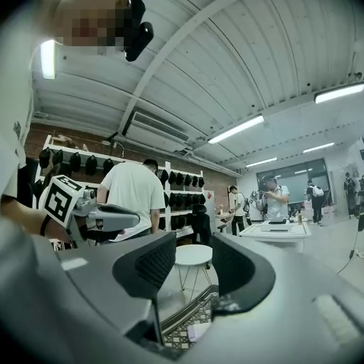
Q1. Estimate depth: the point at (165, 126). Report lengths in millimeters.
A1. 1914

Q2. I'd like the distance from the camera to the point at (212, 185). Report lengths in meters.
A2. 3.803

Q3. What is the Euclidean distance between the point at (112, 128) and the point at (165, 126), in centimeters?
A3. 131.3

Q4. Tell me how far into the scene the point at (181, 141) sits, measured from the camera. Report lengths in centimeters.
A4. 236.0

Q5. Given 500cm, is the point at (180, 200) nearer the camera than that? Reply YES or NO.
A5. YES

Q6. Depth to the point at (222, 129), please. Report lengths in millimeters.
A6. 2203

